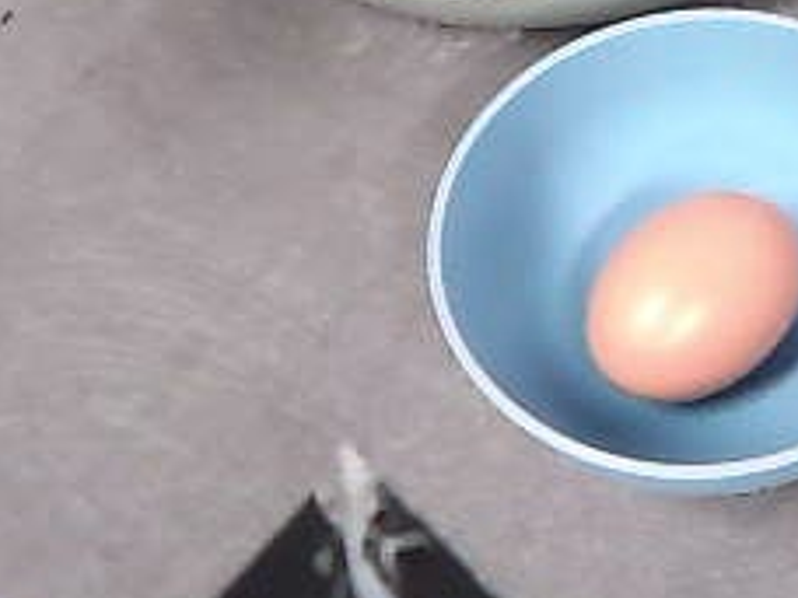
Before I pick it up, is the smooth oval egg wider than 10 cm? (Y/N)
N

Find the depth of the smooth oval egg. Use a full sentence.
In this image, the depth of the smooth oval egg is roughly 36.3 cm.

